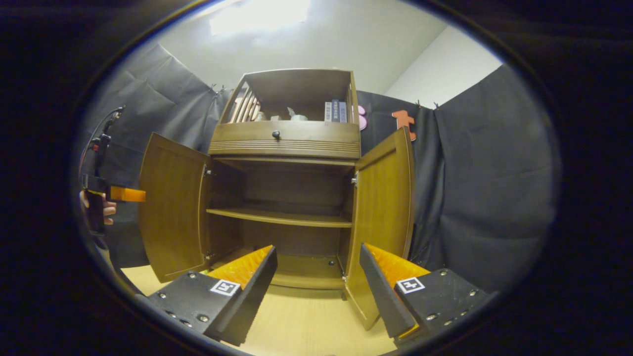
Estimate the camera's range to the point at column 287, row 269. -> Around 58.8cm
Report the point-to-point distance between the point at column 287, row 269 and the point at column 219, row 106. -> Around 126.0cm
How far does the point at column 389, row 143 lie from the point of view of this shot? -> Around 27.2cm
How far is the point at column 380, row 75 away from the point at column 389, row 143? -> Around 256.8cm
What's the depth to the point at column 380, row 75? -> Around 184.7cm
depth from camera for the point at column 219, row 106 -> Around 88.4cm
